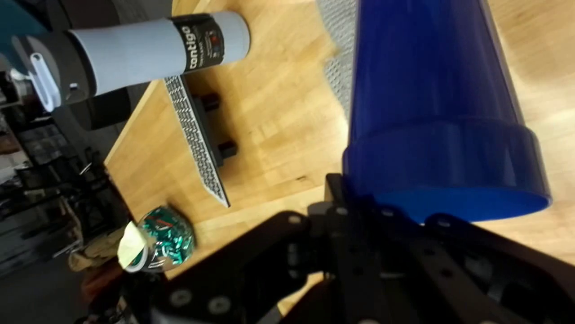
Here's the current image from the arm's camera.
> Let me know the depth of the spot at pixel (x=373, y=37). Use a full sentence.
The spot at pixel (x=373, y=37) is at a depth of 6.3 inches.
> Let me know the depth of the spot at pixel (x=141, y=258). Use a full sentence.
The spot at pixel (x=141, y=258) is at a depth of 35.1 inches.
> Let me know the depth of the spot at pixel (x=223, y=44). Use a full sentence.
The spot at pixel (x=223, y=44) is at a depth of 18.6 inches.
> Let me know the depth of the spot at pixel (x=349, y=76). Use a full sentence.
The spot at pixel (x=349, y=76) is at a depth of 14.5 inches.
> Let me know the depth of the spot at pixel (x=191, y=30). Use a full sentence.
The spot at pixel (x=191, y=30) is at a depth of 17.2 inches.
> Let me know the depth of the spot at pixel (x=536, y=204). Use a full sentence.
The spot at pixel (x=536, y=204) is at a depth of 5.4 inches.
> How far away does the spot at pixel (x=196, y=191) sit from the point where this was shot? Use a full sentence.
The spot at pixel (x=196, y=191) sits 34.0 inches from the camera.
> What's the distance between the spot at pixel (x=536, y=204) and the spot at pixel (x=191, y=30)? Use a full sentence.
The spot at pixel (x=536, y=204) and the spot at pixel (x=191, y=30) are 16.7 inches apart.
